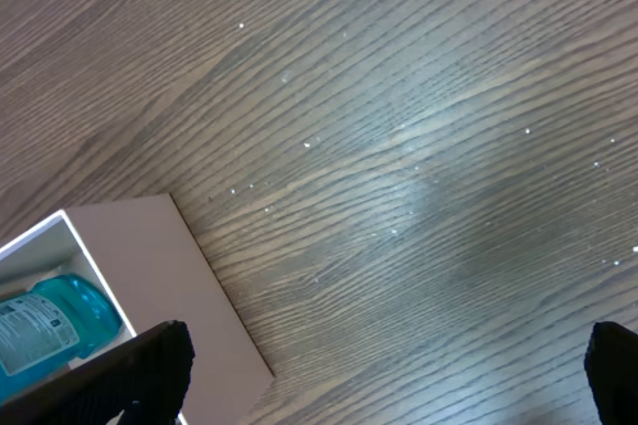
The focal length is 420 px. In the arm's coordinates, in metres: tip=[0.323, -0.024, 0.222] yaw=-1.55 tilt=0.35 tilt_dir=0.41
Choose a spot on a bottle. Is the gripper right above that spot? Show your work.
Bottle: pixel (55, 323)
Going straight down, the gripper lands at: (426, 207)
Error right in the image ≈ -0.293 m
Error up in the image ≈ -0.095 m
Image right, in the arm's axes = (cos(yaw), sin(yaw)) = (cos(-1.55), sin(-1.55)) = (0.021, -1.000)
Image up, in the arm's axes = (-sin(yaw), cos(yaw)) = (1.000, 0.021)
Move = error right × image right + error up × image up = -0.293 × (0.021, -1.000) + (-0.095) × (1.000, 0.021) = (-0.101, 0.291) m
New position = tip + move = (0.323, -0.024) + (-0.101, 0.291) = (0.222, 0.267) m
Length of the move = √((-0.101)² + 0.291²) = 0.308 m
Lined up (within 0.02 m)? 0.308 ≥ 0.02, so no
